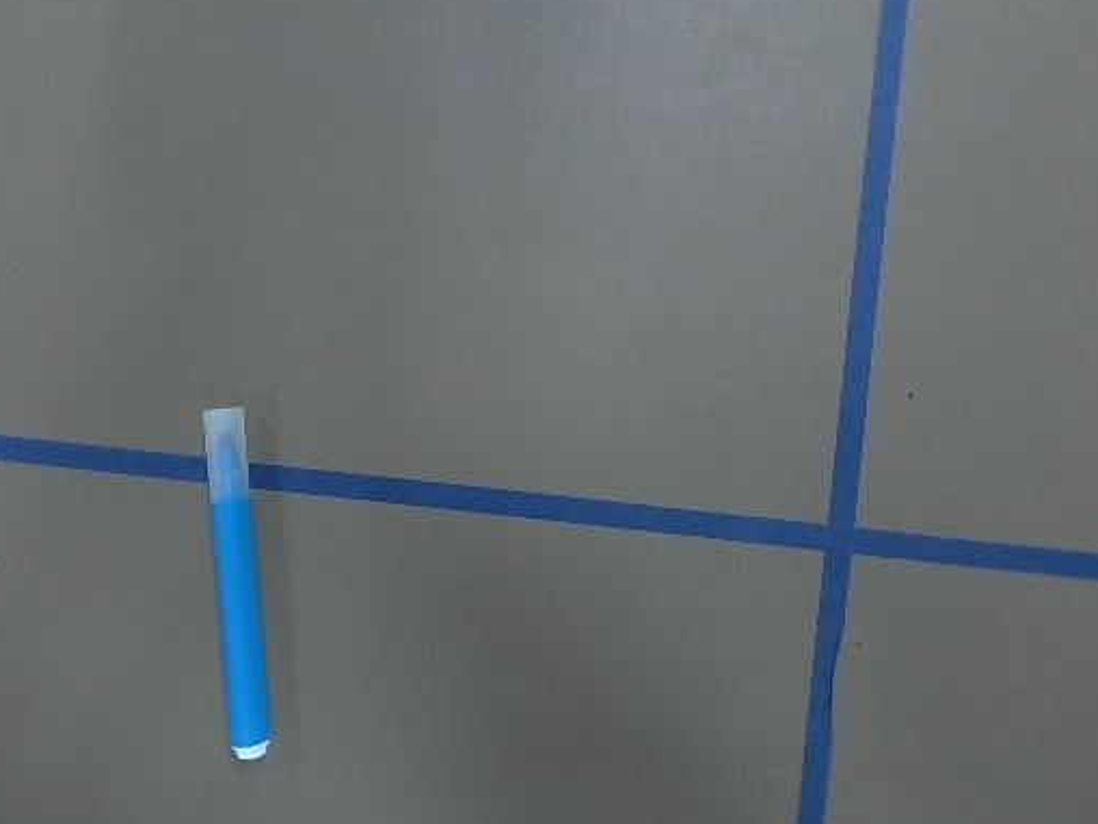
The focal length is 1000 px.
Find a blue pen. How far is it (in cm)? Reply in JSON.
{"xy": [228, 463], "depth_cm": 37.9}
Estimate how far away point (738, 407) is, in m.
0.38
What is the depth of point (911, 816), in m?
0.38
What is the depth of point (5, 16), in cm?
40.1
